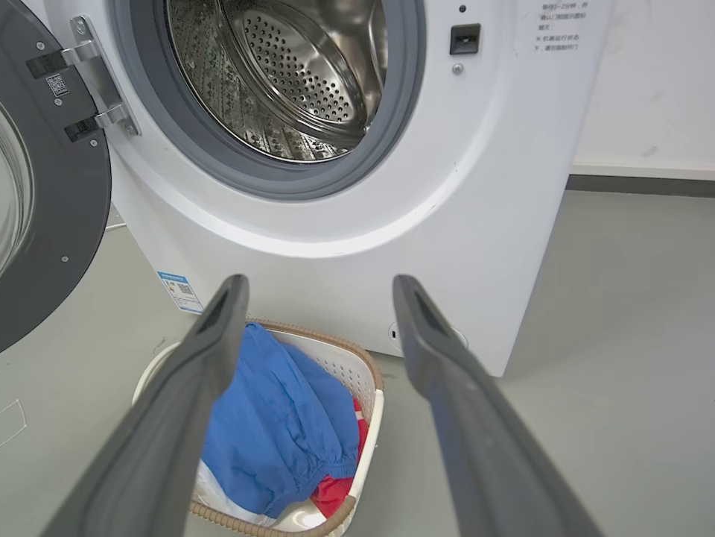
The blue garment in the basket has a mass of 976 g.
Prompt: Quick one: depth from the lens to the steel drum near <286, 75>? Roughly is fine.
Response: ~73 centimetres

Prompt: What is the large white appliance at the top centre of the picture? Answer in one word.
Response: Washer

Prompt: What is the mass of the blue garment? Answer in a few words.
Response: 976 g

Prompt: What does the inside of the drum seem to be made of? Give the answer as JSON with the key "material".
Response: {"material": "metal"}

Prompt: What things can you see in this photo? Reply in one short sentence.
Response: I can see an open white washing machine, a basket of clothes, a grey floor, a white wall and two gripper fingers.

